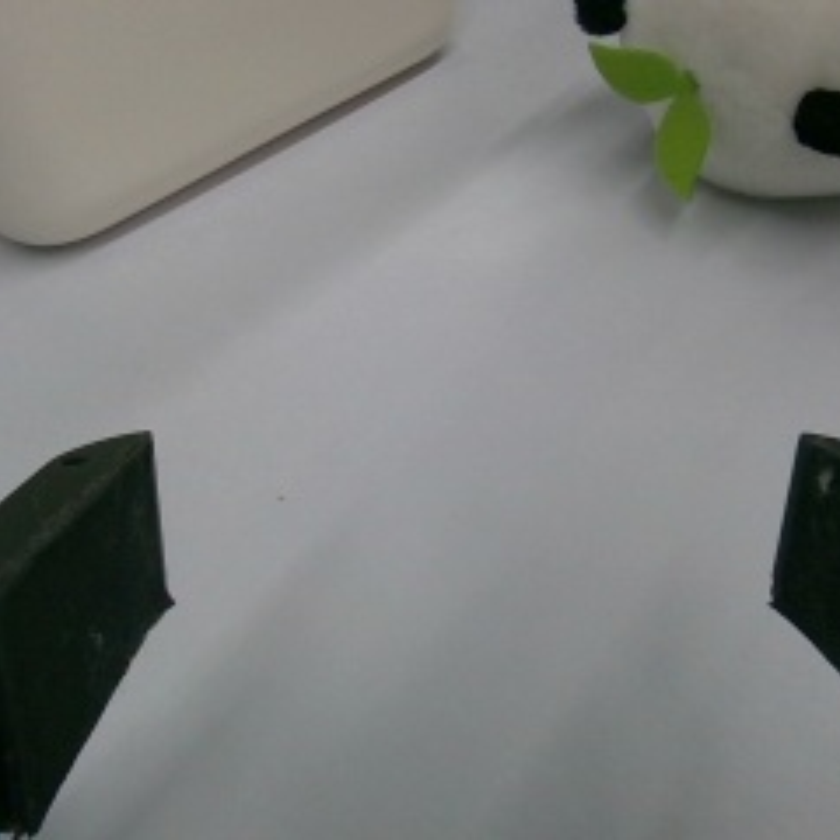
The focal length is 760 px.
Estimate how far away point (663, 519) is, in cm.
17.9
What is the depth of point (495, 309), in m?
0.240
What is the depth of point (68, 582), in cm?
7.5
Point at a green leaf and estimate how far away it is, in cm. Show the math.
Position in the image: (684, 138)
Opposite edges: (668, 180), (699, 98)
Apparent size = sqrt((699 - 668)^2 + (180 - 98)^2) = 88 px
Actual size: about 2.7 cm
Distance from the camera = focal length * actual size / apparent size = 760 * 2.7 / 88 = 23.3 cm
